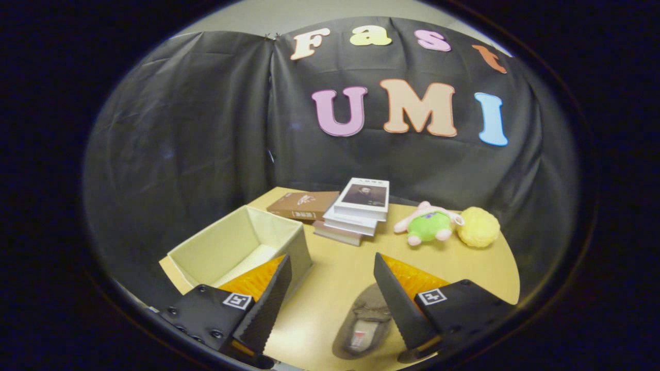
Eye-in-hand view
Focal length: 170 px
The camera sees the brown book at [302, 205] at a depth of 62 cm.
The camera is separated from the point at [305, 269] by 39 cm.
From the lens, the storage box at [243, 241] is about 42 cm away.
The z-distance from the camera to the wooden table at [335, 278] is 38 cm.
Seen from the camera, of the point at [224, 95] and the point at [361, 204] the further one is the point at [224, 95].
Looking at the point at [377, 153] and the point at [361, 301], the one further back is the point at [377, 153].
